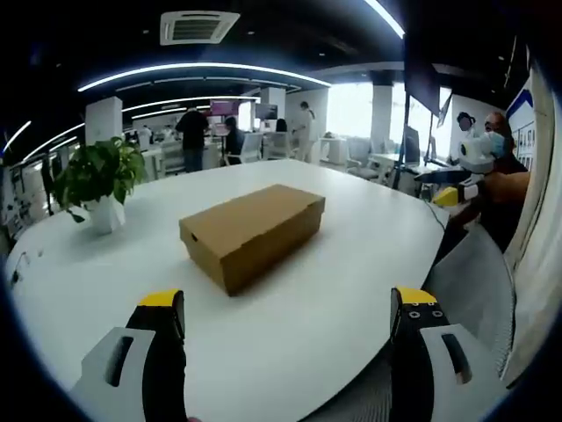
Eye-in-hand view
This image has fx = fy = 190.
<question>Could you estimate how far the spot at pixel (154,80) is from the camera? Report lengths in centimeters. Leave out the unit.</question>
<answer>294.1</answer>
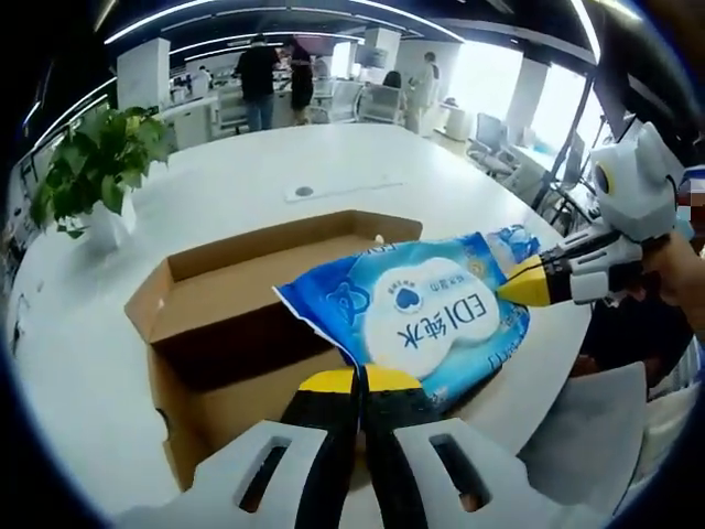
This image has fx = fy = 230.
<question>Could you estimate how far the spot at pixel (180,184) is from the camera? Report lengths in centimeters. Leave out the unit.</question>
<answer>47.3</answer>
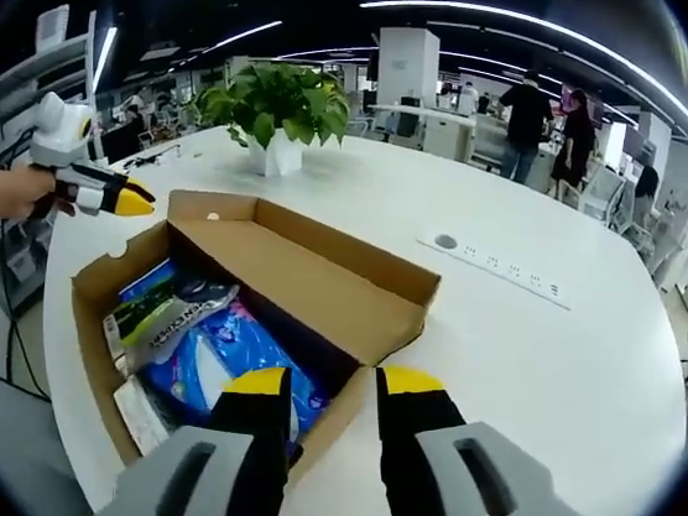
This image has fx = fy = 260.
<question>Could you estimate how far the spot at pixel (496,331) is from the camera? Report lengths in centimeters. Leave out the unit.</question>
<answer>26.9</answer>
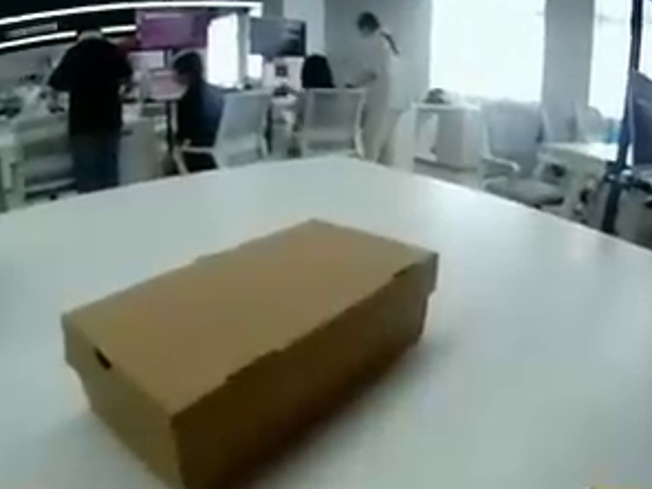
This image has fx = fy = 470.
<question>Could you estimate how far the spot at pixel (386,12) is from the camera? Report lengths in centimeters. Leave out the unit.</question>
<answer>580.6</answer>
